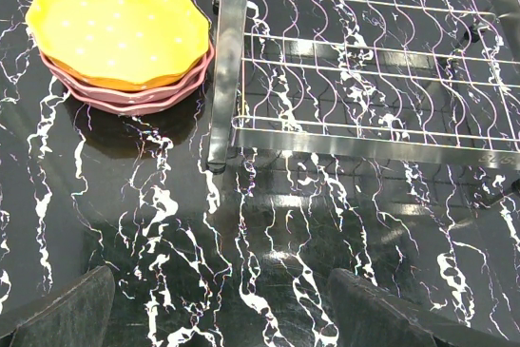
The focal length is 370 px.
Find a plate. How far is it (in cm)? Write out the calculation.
Position in the image: (123, 43)
Opposite edges: (37, 44), (207, 44)
Apparent size = 207 - 37 = 170 px
Real size ≈ 17.9 cm
Distance from the camera = focal length · real size / apparent size = 370 · 17.9 / 170 = 39.0 cm
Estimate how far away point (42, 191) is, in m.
0.391
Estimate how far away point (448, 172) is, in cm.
44.8
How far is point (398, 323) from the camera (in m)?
0.092
